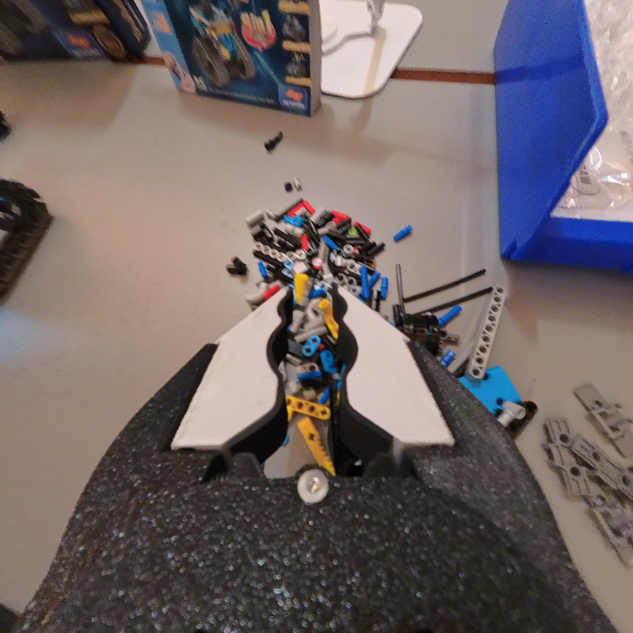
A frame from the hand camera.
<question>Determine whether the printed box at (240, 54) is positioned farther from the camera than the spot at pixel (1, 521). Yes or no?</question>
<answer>Yes.</answer>
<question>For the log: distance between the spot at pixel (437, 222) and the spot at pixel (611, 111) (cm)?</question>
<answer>10.5</answer>
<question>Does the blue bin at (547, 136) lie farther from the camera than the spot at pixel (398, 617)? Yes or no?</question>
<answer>Yes.</answer>
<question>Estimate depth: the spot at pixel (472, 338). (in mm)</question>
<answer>180</answer>
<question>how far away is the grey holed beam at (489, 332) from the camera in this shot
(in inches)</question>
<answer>6.9</answer>
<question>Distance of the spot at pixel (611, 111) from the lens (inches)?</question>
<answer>6.2</answer>
